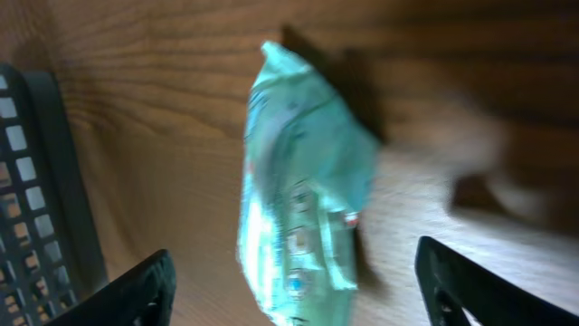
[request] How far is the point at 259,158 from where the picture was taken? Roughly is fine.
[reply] 0.11 meters.
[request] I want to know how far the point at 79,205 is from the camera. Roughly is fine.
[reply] 0.38 meters.
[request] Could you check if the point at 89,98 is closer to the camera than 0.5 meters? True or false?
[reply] True.
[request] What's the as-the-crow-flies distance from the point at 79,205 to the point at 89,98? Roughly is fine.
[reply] 0.16 meters.
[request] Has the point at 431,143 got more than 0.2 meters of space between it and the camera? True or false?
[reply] False.
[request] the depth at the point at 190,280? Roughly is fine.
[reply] 0.25 meters.
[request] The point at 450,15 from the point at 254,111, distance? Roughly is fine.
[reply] 0.07 meters.
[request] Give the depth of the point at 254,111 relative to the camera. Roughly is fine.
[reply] 0.11 meters.
